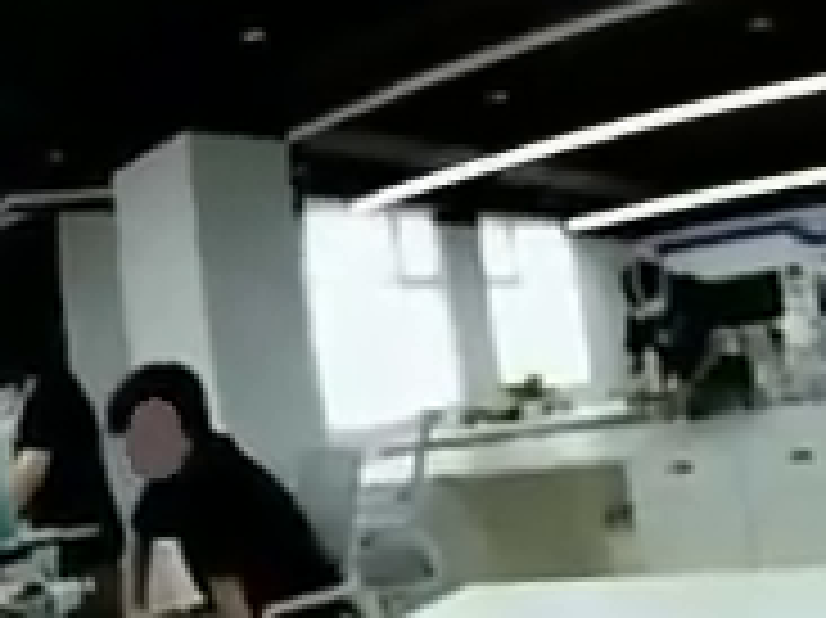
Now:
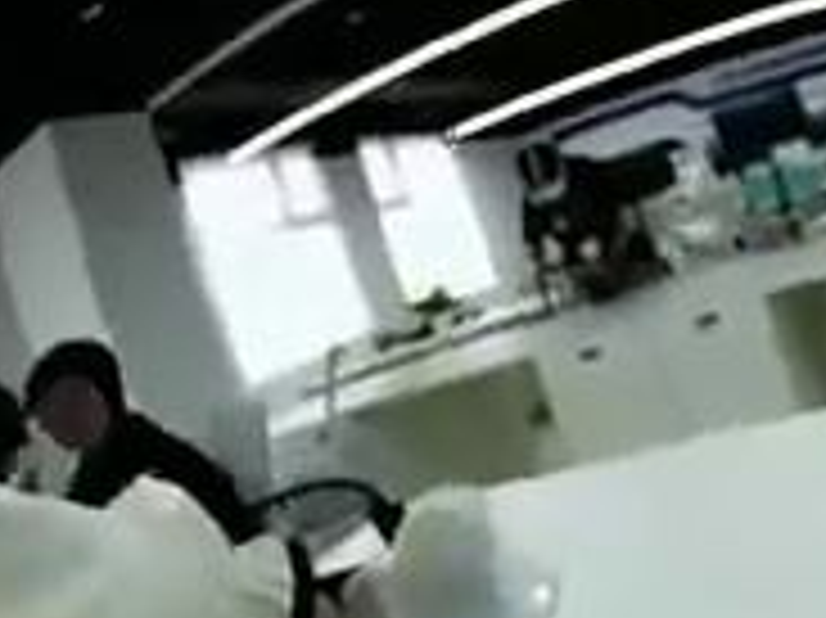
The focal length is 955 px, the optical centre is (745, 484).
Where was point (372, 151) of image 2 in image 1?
[491, 226]
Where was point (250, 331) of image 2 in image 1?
[343, 381]
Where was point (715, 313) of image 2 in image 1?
[809, 449]
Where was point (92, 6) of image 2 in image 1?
[254, 30]
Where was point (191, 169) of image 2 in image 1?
[314, 209]
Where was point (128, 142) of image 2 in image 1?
[262, 168]
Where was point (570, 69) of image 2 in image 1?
[699, 182]
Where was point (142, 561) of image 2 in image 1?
moved
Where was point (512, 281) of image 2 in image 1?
[606, 382]
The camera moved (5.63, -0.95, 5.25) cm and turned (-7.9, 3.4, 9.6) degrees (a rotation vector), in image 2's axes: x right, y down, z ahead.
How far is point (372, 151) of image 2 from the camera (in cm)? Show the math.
In image 1: (491, 226)
Lens distortion: too large to triangulate
Estimated depth ≈ 414.0 cm
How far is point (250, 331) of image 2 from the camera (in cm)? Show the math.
In image 1: (343, 381)
Lens distortion: too large to triangulate
Estimated depth ≈ 377.5 cm
